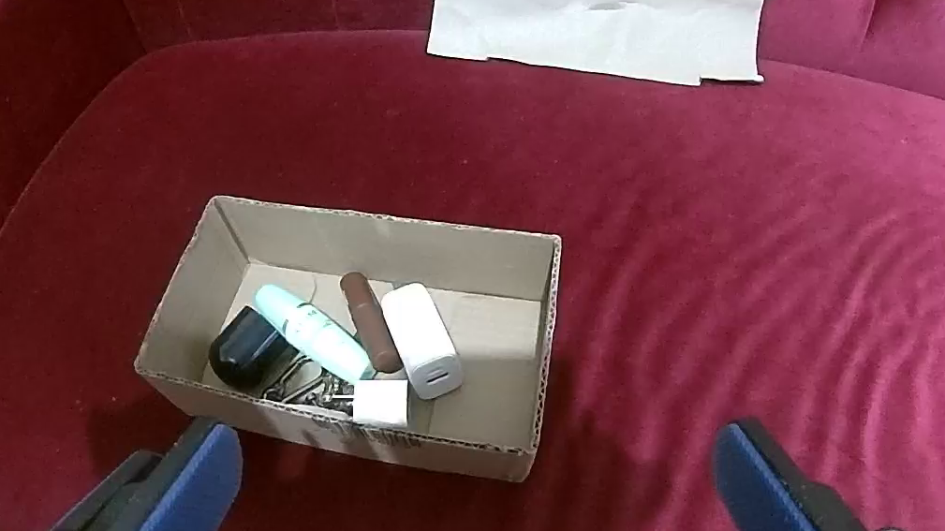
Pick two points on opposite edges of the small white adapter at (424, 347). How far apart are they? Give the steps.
Real size ~ 6.3 cm
Edge pixels: (400, 286), (443, 394)
Apparent size = sqrt((443 - 400)**2 + (394 - 286)**2) = 116 px
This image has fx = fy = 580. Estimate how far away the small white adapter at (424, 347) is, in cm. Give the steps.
Distance from the camera = focal length * real size / apparent size = 580 * 6.3 / 116 = 31.5 cm
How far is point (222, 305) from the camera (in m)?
0.342
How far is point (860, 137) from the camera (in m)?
0.427
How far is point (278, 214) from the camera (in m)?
0.323
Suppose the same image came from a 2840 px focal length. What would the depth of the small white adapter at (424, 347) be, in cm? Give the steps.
Distance from the camera = focal length * real size / apparent size = 2840 * 6.3 / 116 = 154.2 cm
